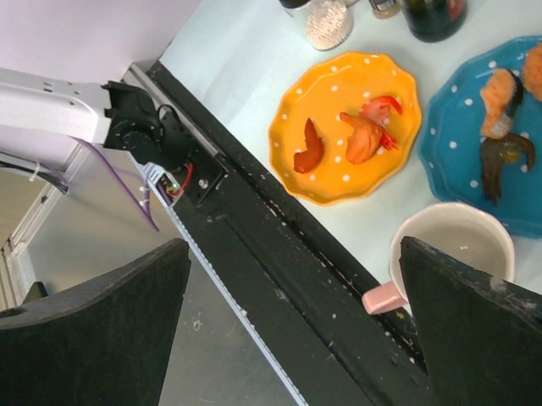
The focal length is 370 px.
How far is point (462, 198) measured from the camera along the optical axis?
342 millimetres

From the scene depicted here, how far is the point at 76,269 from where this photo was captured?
0.70m

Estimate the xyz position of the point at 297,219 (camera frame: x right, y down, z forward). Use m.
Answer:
(0.036, 0.022, 0.475)

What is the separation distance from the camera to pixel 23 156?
775mm

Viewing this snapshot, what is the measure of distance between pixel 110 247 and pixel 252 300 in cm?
33.3

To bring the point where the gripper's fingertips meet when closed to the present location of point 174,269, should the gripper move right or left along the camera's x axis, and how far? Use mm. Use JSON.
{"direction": "left", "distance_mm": 44}

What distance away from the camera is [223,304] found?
484mm

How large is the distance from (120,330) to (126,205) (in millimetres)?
614

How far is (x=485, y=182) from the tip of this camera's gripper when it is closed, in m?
0.26

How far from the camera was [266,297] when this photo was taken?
1.475 ft

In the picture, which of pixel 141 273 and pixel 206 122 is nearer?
pixel 141 273

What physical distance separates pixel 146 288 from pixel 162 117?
59.9cm

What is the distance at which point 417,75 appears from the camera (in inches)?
16.29

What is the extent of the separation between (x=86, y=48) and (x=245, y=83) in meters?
0.36

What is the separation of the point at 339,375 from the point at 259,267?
16.0 centimetres

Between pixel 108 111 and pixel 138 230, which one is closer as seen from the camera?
pixel 108 111

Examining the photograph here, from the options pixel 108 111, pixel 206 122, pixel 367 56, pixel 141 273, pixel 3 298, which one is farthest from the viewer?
pixel 3 298

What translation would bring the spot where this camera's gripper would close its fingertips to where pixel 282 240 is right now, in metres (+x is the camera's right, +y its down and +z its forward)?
(0.006, 0.030, 0.311)

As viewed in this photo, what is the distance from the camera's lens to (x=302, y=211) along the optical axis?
471 millimetres

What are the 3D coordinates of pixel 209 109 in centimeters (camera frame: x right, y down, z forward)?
(-10.0, -15.5, 61.1)

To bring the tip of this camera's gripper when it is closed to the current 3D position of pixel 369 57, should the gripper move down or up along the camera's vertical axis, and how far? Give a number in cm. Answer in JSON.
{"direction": "up", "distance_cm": 19.3}

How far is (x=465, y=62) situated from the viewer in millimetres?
361

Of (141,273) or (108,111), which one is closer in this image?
(141,273)

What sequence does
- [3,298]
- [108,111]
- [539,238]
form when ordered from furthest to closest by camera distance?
[3,298] > [108,111] > [539,238]

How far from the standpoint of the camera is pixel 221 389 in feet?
1.49

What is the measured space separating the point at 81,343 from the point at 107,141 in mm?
456

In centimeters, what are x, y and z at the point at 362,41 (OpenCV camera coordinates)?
(12.1, -21.2, 46.8)
